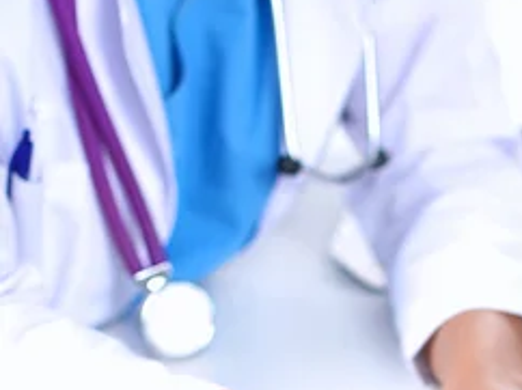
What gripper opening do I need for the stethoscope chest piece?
0.05 m
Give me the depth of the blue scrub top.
1.62 m
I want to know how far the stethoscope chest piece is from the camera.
1.56 m
